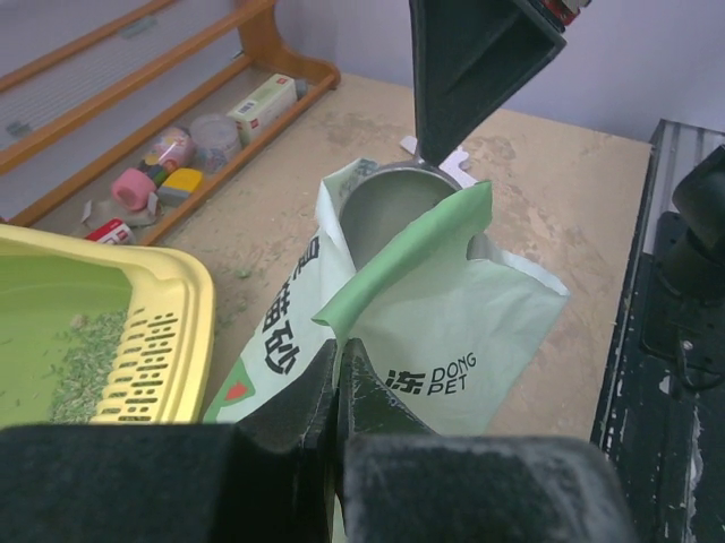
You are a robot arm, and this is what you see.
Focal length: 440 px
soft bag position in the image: (453, 328)
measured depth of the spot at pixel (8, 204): 53.7 cm
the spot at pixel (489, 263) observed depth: 19.9 cm
